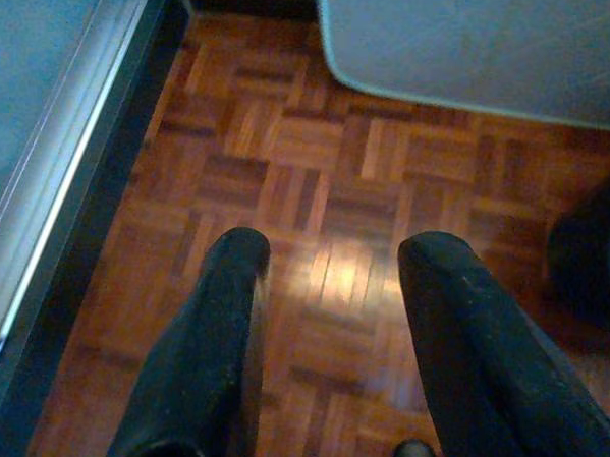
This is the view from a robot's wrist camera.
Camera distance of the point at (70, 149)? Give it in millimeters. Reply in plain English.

The camera sees the point at (70, 149) at a depth of 703 mm.

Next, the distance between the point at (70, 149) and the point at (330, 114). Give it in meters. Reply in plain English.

The distance separating the point at (70, 149) and the point at (330, 114) is roughly 0.46 m.

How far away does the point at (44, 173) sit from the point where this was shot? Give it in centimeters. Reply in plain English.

The point at (44, 173) appears at a camera distance of 68 cm.

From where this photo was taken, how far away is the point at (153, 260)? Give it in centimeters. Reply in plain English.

Measured from the camera, the point at (153, 260) is 74 cm away.

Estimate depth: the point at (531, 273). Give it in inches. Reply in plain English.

The distance from the camera to the point at (531, 273) is 26 in.

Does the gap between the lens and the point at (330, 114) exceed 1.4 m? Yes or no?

no

